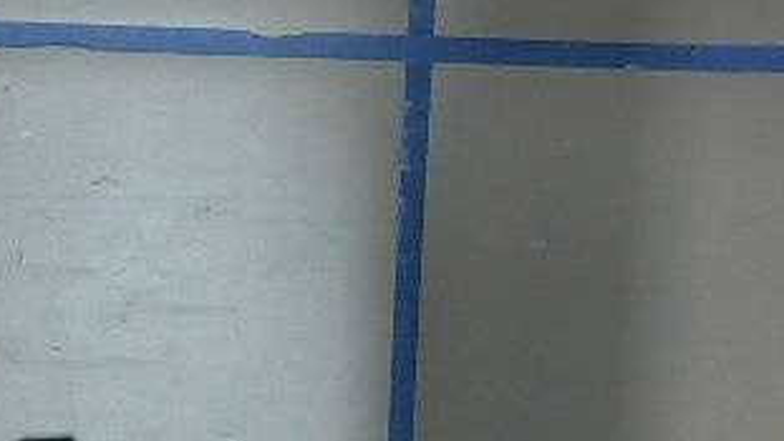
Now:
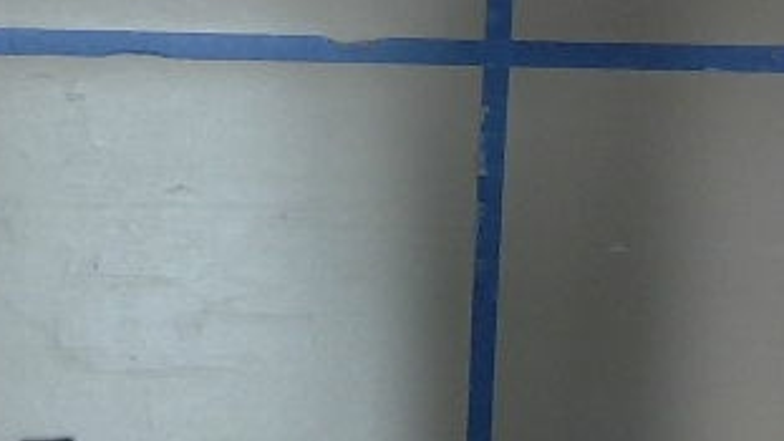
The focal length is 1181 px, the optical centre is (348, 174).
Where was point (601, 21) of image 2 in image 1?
[522, 19]
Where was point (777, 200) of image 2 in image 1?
[697, 198]
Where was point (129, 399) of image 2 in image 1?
[54, 390]
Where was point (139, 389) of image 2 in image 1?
[64, 380]
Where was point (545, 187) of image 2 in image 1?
[467, 183]
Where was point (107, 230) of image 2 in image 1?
[32, 221]
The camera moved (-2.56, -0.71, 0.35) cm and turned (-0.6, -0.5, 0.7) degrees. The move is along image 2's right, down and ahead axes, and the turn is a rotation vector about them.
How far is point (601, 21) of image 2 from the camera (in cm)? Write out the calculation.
Same point in image 1: (522, 19)
Lens distortion: small
Corrected for the turn = (522, 19) rotated by (0.6, 0.5, -0.7) degrees = (531, 4)
Parallax in x = 531 - 601 = -70 px
Pixels from centre = 531 - 348 = 183 px
Depth = (focal length * move right - pixels from centre * move ahead) / parallax = (1181 * (-2.56) - 183 * 0.35) / (-70) = (-3023.36 - 64.05) / (-70) = -3087.41 / (-70) = 44.1 cm
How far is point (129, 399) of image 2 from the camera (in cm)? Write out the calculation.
Same point in image 1: (54, 390)
Lens distortion: small
Corrected for the turn = (54, 390) rotated by (0.6, 0.5, -0.7) degrees = (68, 380)
Parallax in x = 68 - 129 = -61 px
Pixels from centre = 68 - 348 = -280 px
Depth = (focal length * move right - pixels from centre * move ahead) / parallax = (1181 * (-2.56) - (-280) * 0.35) / (-61) = (-3023.36 - (-98)) / (-61) = -2925.36 / (-61) = 48.0 cm
